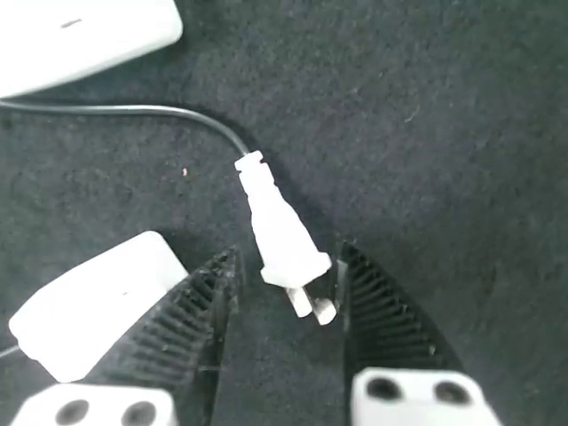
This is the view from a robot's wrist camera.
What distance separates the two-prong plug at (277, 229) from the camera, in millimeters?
Roughly 112 millimeters.
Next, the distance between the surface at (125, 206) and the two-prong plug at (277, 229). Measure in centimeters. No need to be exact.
Roughly 5 centimeters.
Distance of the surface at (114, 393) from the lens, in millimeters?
Roughly 76 millimeters.
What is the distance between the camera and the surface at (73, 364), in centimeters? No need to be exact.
Roughly 11 centimeters.
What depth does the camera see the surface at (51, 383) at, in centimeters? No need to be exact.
Roughly 14 centimeters.
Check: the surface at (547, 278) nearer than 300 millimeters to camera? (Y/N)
Y.
